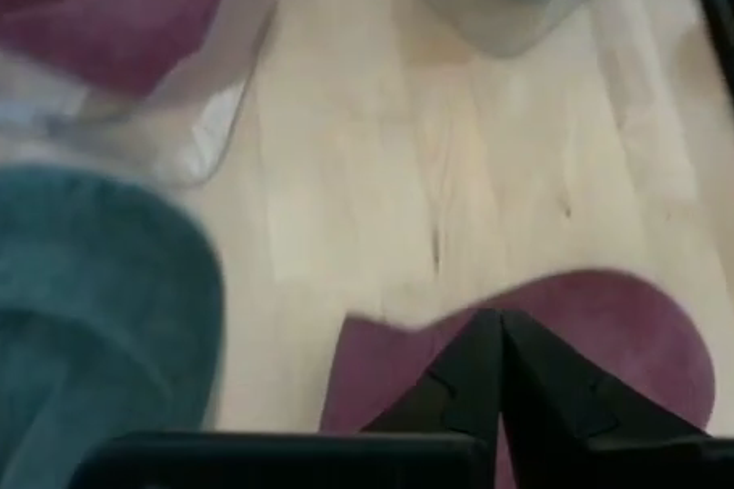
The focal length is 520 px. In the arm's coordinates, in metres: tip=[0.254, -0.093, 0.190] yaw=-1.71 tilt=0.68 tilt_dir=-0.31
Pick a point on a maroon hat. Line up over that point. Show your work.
Maroon hat: at (408, 349)
Where the gripper would land: (419, 385)
Error right in the image ≈ -0.007 m
Error up in the image ≈ 0.018 m
Image right, in the arm's axes = (cos(yaw), sin(yaw)) = (cos(-1.71), sin(-1.71)) = (-0.139, -0.990)
Image up, in the arm's axes = (-sin(yaw), cos(yaw)) = (0.990, -0.139)
Move = error right × image right + error up × image up = -0.007 × (-0.139, -0.990) + 0.018 × (0.990, -0.139) = (0.019, 0.004) m
New position = tip + move = (0.254, -0.093) + (0.019, 0.004) = (0.273, -0.089) m
Distance to move = √(0.019² + 0.004²) = 0.019 m
Lined up to begin with (within 0.02 m)? 0.019 < 0.02, so yes
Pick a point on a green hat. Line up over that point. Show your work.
Green hat: at (57, 318)
Where the gripper would land: (419, 385)
Error right in the image ≈ -0.171 m
Error up in the image ≈ 0.025 m
Image right, in the arm's axes = (cos(yaw), sin(yaw)) = (cos(-1.71), sin(-1.71)) = (-0.139, -0.990)
Image up, in the arm's axes = (-sin(yaw), cos(yaw)) = (0.990, -0.139)
Move = error right × image right + error up × image up = -0.171 × (-0.139, -0.990) + 0.025 × (0.990, -0.139) = (0.049, 0.166) m
New position = tip + move = (0.254, -0.093) + (0.049, 0.166) = (0.303, 0.073) m
Distance to move = √(0.049² + 0.166²) = 0.173 m
Lined up to begin with (within 0.02 m)? 0.173 ≥ 0.02, so no
